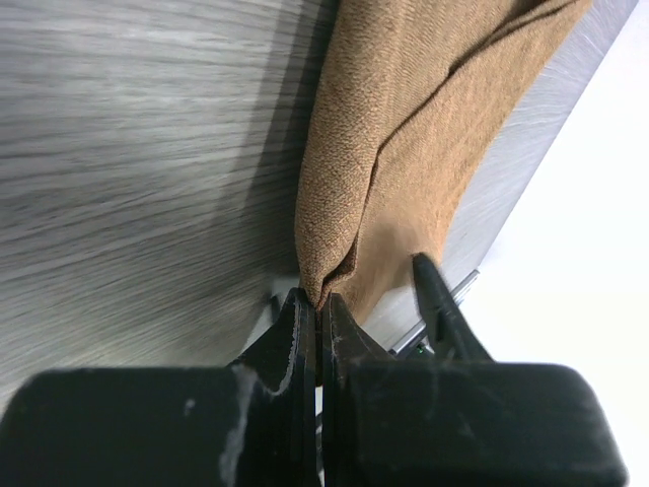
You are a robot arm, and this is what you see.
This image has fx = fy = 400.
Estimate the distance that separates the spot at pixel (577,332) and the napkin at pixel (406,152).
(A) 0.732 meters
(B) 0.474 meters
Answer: (A)
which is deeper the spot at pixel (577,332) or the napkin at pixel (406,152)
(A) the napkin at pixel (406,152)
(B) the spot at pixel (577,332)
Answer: (B)
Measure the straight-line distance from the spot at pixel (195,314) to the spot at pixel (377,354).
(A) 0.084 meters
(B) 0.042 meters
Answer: (A)
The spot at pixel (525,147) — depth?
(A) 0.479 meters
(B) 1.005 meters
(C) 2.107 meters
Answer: (A)
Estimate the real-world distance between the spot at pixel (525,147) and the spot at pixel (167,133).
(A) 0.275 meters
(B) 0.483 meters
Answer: (B)
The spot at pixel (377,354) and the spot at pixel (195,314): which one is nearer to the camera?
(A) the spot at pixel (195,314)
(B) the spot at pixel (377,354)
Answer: (B)
